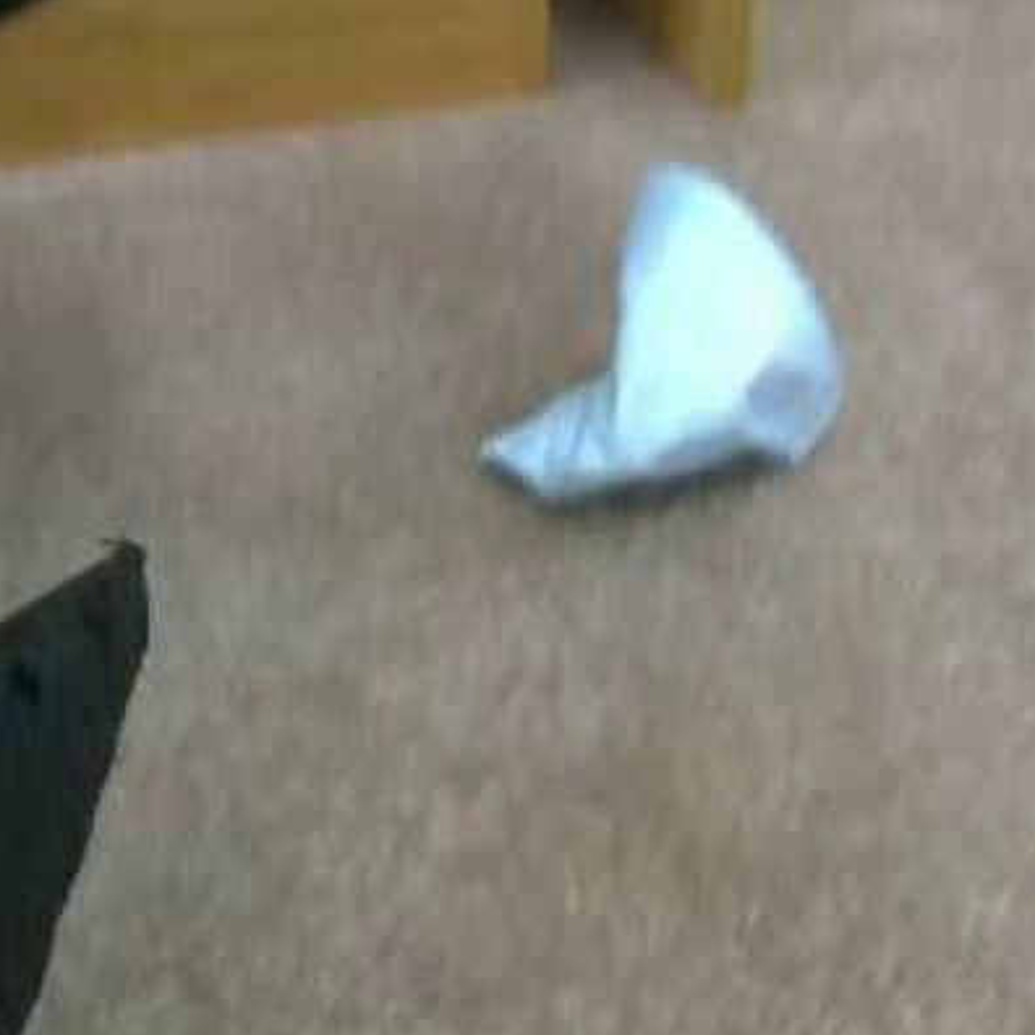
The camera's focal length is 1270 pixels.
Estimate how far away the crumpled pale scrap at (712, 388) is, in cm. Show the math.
Real span: about 8.0 cm
Edge pixels: (616, 330), (813, 449)
Span in the image = sqrt((813 - 616)^2 + (449 - 330)^2) = 230 px
Distance = focal length * real span / span in the image = 1270 * 8.0 / 230 = 44.2 cm
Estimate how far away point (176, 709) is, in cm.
36.3
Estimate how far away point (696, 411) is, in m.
0.410
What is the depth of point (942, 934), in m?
0.311
